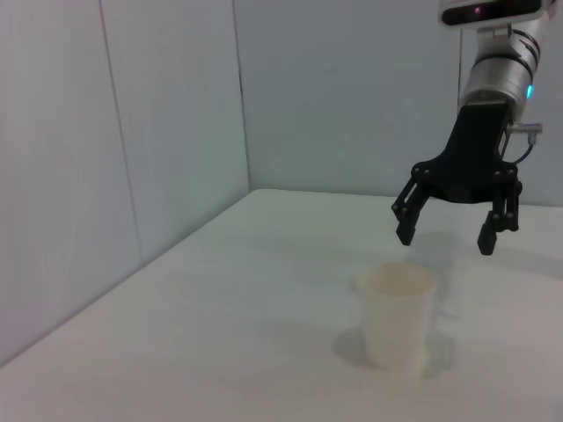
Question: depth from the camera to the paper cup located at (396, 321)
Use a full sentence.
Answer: The z-distance from the camera to the paper cup located at (396, 321) is 468 mm.

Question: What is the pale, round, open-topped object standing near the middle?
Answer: A white cup

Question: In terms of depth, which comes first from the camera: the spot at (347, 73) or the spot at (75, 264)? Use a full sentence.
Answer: Depth-wise, of the spot at (347, 73) and the spot at (75, 264), the nearer is the spot at (75, 264).

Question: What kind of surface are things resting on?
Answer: A plain white, flat surface

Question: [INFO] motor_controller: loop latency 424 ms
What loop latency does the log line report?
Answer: The log line reports a loop latency of 424 ms.

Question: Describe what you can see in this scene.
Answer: A robot arm with a black two-fingered gripper reaches down from the upper right, with its fingers open. A slightly blurry white cup stands upright below and to the left of it. Plain pale panels surround the otherwise empty surface.

